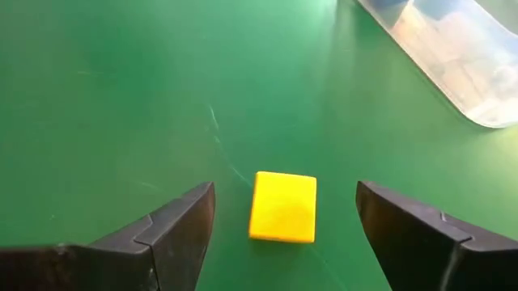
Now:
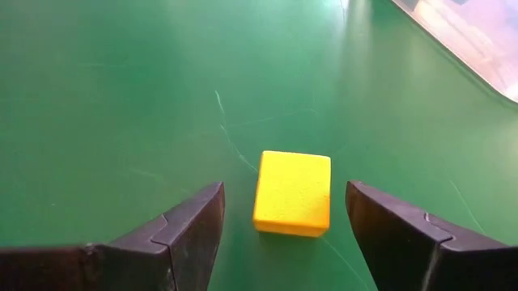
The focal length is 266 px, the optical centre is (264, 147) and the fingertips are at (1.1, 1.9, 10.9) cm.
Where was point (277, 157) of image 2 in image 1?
[270, 177]
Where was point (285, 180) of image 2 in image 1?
[276, 199]
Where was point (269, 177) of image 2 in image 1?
[263, 196]
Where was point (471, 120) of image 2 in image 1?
[438, 136]
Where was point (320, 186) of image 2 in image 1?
[306, 204]
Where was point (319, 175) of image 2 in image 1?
[306, 194]
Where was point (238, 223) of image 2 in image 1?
[231, 235]
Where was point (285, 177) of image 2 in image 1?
[276, 196]
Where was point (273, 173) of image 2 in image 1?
[266, 192]
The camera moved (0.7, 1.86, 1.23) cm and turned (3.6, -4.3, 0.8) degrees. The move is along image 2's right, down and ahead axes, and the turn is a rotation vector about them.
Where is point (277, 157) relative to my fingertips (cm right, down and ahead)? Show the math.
In image 1: (270, 177)
Lens distortion: small
Without the rotation = (270, 177) rotated by (-3.6, 4.3, -0.8) degrees = (291, 194)
Shift in y = 194 - 157 = 37 px
Pixels from centre = 194 - 147 = 47 px
Depth = (focal length * move down - pixels from centre * move ahead) / shift = (266 * 1.86 - 47 * 1.23) / 37 = (494.76 - 57.81) / 37 = 436.95 / 37 = 11.8 cm
Right of the camera = (x - centre x) * depth / focal length = (277 - 264) * 11.8 / 266 = 0.6 cm
Down from the camera = (y - centre y) * depth / focal length = (157 - 147) * 11.8 / 266 = 0.4 cm
From the fingertips = (right, down, depth) - fingertips = (0.6, 0.4, 11.8) - (1.1, 1.9, 10.9) = (-0.5, -1.5, 0.9) cm
Between the fingers? maybe
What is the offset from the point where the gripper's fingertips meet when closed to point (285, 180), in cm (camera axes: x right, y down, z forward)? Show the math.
In image 1: (276, 199)
Lens distortion: small
Without the rotation = (276, 199) rotated by (-3.6, 4.3, -0.8) degrees = (297, 217)
Shift in y = 217 - 180 = 37 px
Pixels from centre = 217 - 147 = 70 px
Depth = (focal length * move down - pixels from centre * move ahead) / shift = (266 * 1.86 - 70 * 1.23) / 37 = (494.76 - 86.1) / 37 = 408.66 / 37 = 11.0 cm
Right of the camera = (x - centre x) * depth / focal length = (285 - 264) * 11.0 / 266 = 0.9 cm
Down from the camera = (y - centre y) * depth / focal length = (180 - 147) * 11.0 / 266 = 1.4 cm
From the fingertips = (right, down, depth) - fingertips = (0.9, 1.4, 11.0) - (1.1, 1.9, 10.9) = (-0.2, -0.5, 0.1) cm
Between the fingers? yes
